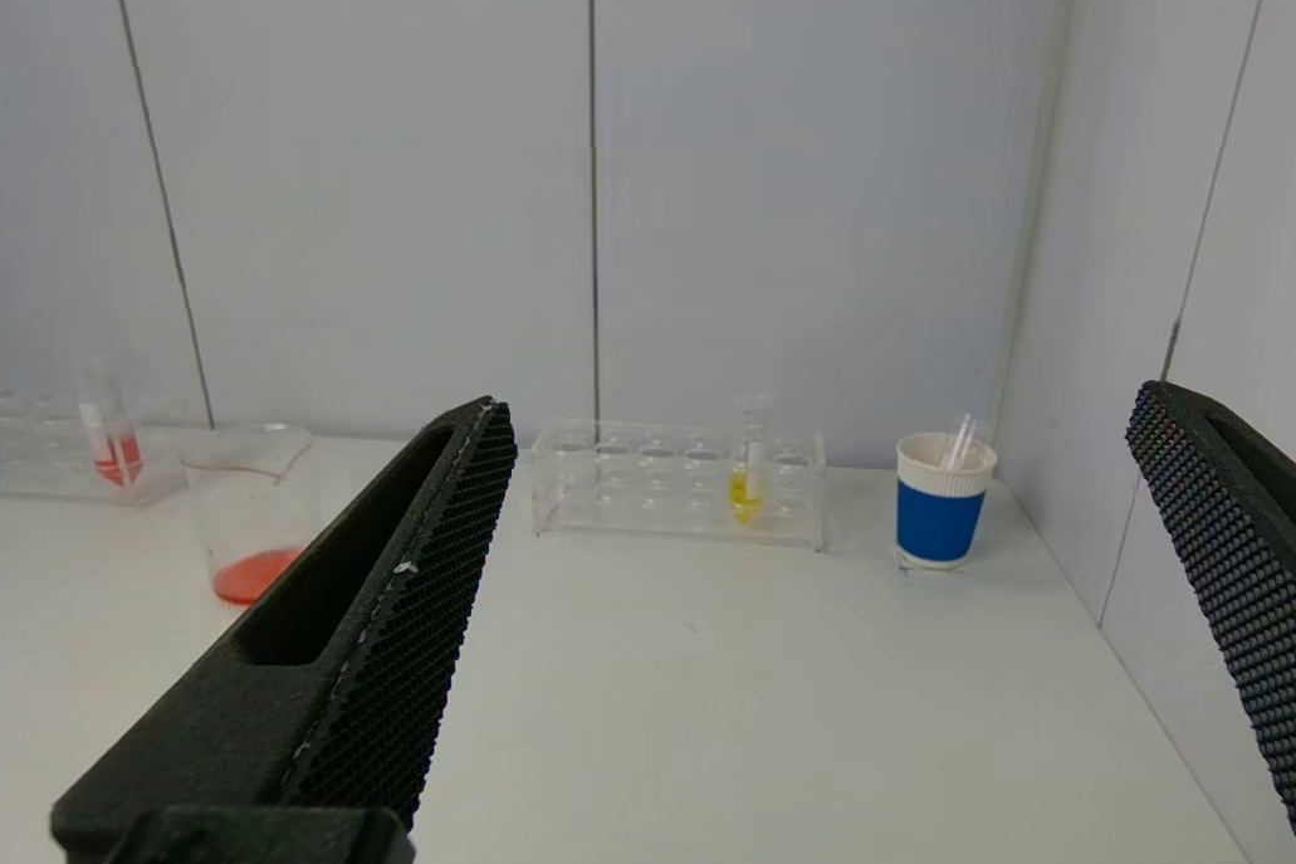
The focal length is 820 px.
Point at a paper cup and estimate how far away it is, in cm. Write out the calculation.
Pixel: (939, 493)
Endpoints: (898, 500), (982, 501)
Apparent size = √((982 − 898)² + (501 − 500)²) = 84 px
Real size ≈ 6.4 cm
Depth = focal length × real size / apparent size = 820 × 6.4 / 84 = 62.5 cm
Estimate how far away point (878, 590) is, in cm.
61.9
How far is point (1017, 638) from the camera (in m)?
0.57
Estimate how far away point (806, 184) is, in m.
0.74
